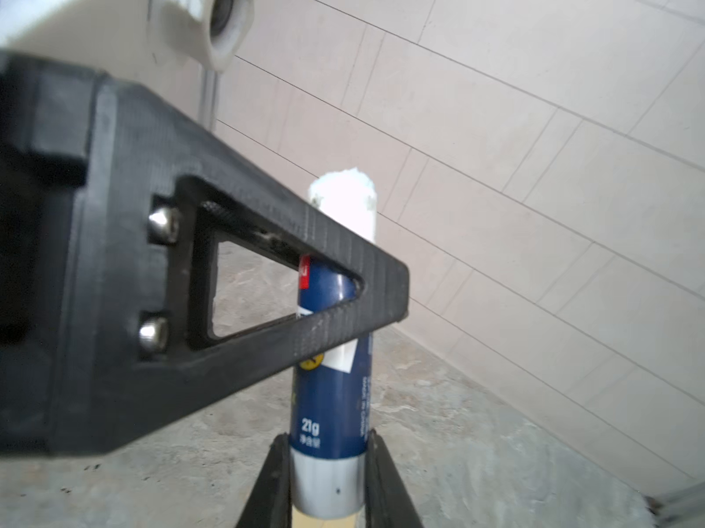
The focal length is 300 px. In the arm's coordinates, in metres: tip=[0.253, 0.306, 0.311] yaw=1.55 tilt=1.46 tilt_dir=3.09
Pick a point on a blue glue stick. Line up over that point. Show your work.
Blue glue stick: pixel (330, 401)
Where the gripper would land: (326, 454)
Offset right in the image ≈ -0.005 m
Offset up in the image ≈ 0.002 m
Image right, in the arm's axes = (cos(yaw), sin(yaw)) = (cos(1.55), sin(1.55)) = (0.021, 1.000)
Image up, in the arm's axes = (-sin(yaw), cos(yaw)) = (-1.000, 0.021)
Move = offset right × image right + offset up × image up = -0.005 × (0.021, 1.000) + 0.002 × (-1.000, 0.021) = (-0.002, -0.005) m
Goal = tip + move = (0.253, 0.306) + (-0.002, -0.005) = (0.251, 0.301) m
Length of the move = √((-0.002)² + (-0.005)²) = 0.005 m
Lined up before moving (within 0.02 m)? 0.005 < 0.02, so yes
